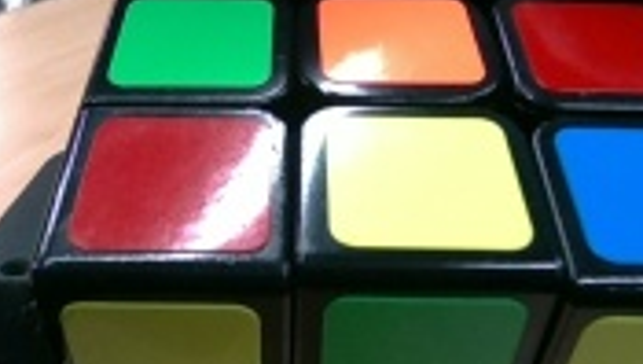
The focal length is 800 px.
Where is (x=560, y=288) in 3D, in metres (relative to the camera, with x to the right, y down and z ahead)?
(0.019, 0.008, 0.064)

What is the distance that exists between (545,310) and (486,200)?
10 mm

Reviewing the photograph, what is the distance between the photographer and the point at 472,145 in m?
0.07

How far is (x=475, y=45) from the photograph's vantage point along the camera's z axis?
0.08 metres

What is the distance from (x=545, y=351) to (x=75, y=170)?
4.4 centimetres

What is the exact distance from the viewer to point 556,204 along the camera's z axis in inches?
2.73

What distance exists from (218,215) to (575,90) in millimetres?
38

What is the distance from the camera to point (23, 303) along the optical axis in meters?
0.07

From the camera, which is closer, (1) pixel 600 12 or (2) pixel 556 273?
(2) pixel 556 273

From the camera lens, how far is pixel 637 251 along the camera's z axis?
66 millimetres

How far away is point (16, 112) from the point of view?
427 mm

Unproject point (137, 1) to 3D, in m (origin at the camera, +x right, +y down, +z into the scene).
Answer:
(-0.020, -0.020, 0.087)

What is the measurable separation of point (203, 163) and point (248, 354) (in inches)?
0.68

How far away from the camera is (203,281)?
63mm

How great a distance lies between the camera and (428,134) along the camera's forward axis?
0.07 m

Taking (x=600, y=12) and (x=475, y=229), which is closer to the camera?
(x=475, y=229)

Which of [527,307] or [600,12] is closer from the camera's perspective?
[527,307]

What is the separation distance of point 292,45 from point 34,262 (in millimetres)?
35

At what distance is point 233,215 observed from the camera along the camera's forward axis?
6.7 cm

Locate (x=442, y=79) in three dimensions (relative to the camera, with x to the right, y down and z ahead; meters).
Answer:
(0.012, -0.010, 0.080)
